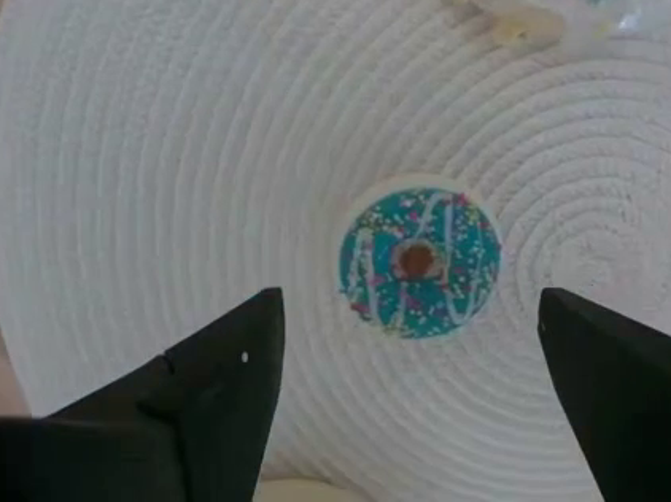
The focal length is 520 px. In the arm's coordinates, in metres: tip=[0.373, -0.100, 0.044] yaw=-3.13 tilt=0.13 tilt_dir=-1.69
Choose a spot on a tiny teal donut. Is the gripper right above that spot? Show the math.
Tiny teal donut: at (417, 262)
Where the gripper would land: (397, 244)
Offset right in the image ~ 0.006 m
Offset up in the image ~ -0.006 m
Image right, in the arm's axes = (cos(yaw), sin(yaw)) = (cos(-3.13), sin(-3.13)) = (-1.000, -0.012)
Image up, in the arm's axes = (-sin(yaw), cos(yaw)) = (0.012, -1.000)
Move = offset right * image right + offset up * image up = 0.006 * (-1.000, -0.012) + (-0.006) * (0.012, -1.000) = (-0.006, 0.006) m
Target = tip + move = (0.373, -0.100) + (-0.006, 0.006) = (0.367, -0.094) m
Distance to move = sqrt((-0.006)**2 + 0.006**2) = 0.008 m
Lined up (within 0.02 m)? 0.008 < 0.02, so yes
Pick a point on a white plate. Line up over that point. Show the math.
White plate: at (140, 169)
Where the gripper would land: (397, 244)
Offset right in the image ~ -0.076 m
Offset up in the image ~ 0.023 m
Image right, in the arm's axes = (cos(yaw), sin(yaw)) = (cos(-3.13), sin(-3.13)) = (-1.000, -0.012)
Image up, in the arm's axes = (-sin(yaw), cos(yaw)) = (0.012, -1.000)
Move = offset right * image right + offset up * image up = -0.076 * (-1.000, -0.012) + 0.023 * (0.012, -1.000) = (0.076, -0.022) m
Target = tip + move = (0.373, -0.100) + (0.076, -0.022) = (0.449, -0.122) m
Distance to move = sqrt(0.076**2 + (-0.022)**2) = 0.079 m
Already lined up (within 0.02 m)? 0.079 >= 0.02, so no
